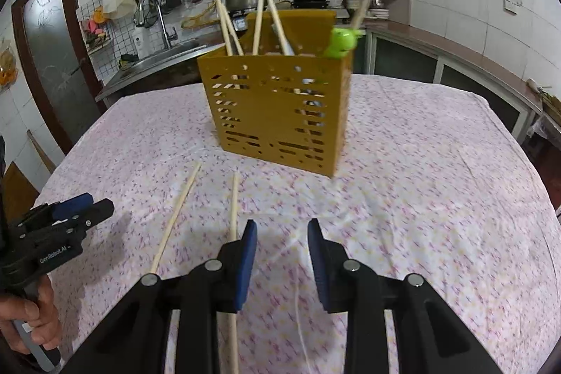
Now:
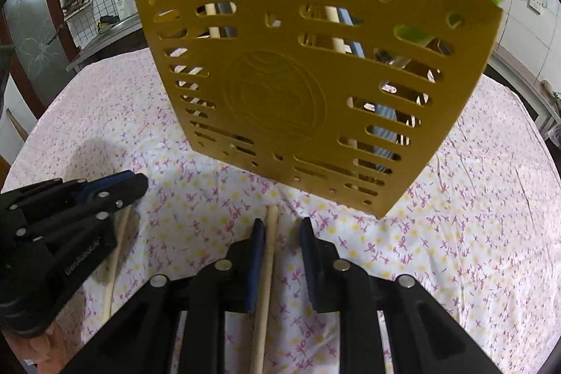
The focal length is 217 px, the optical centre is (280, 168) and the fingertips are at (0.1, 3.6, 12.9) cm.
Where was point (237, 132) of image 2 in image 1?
[250, 134]
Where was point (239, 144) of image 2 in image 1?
[251, 141]
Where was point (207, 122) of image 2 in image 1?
[234, 130]
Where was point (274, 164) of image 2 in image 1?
[269, 150]
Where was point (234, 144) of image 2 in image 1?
[248, 141]
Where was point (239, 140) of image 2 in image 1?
[251, 138]
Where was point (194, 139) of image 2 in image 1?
[225, 142]
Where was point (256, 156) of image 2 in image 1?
[260, 146]
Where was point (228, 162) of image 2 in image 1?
[245, 154]
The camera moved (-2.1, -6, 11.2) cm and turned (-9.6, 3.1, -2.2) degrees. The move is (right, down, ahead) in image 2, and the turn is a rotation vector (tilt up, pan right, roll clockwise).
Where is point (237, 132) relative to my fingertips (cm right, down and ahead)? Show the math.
Match in image 1: (250, 134)
Lens distortion: small
With the camera's turn undone = (250, 134) rotated by (9.6, -3.1, 2.2) degrees = (238, 93)
Shift in y = 93 - 132 = -39 px
Pixels from centre = 93 - 168 = -75 px
Depth = (focal length * move down - pixels from centre * move ahead) / shift = (217 * (-6) - (-75) * 11.2) / (-39) = (-1302 - (-840)) / (-39) = -462 / (-39) = 11.8 cm
Right of the camera = (x - centre x) * depth / focal length = (237 - 280) * 11.8 / 217 = -2.3 cm
Down from the camera = (y - centre y) * depth / focal length = (132 - 168) * 11.8 / 217 = -2.0 cm
From the fingertips = (right, down, depth) - fingertips = (-2.3, -2.0, 11.8) - (0.1, 3.6, 12.9) = (-2.4, -5.6, -1.1) cm
Would the fingertips close on that exact spot? no
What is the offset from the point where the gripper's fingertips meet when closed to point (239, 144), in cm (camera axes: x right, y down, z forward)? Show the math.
Match in image 1: (251, 141)
Lens distortion: small
With the camera's turn undone = (251, 141) rotated by (9.6, -3.1, 2.2) degrees = (239, 101)
Shift in y = 101 - 144 = -43 px
Pixels from centre = 101 - 168 = -67 px
Depth = (focal length * move down - pixels from centre * move ahead) / shift = (217 * (-6) - (-67) * 11.2) / (-43) = (-1302 - (-750.4)) / (-43) = -551.6 / (-43) = 12.8 cm
Right of the camera = (x - centre x) * depth / focal length = (239 - 280) * 12.8 / 217 = -2.4 cm
Down from the camera = (y - centre y) * depth / focal length = (144 - 168) * 12.8 / 217 = -1.4 cm
From the fingertips = (right, down, depth) - fingertips = (-2.4, -1.4, 12.8) - (0.1, 3.6, 12.9) = (-2.5, -5.0, -0.1) cm
Would the fingertips close on that exact spot? no
